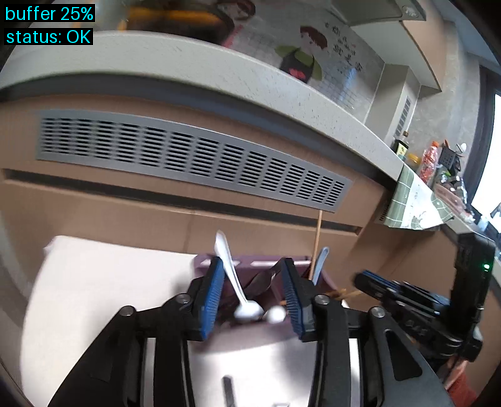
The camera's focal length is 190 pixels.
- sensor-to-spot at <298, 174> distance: 0.32 m.
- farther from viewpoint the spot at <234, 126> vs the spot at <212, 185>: The spot at <212, 185>.
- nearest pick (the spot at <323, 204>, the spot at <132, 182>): The spot at <132, 182>.
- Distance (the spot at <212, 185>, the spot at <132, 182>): 0.12 m.
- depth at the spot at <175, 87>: 0.19 m.
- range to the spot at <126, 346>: 0.05 m.
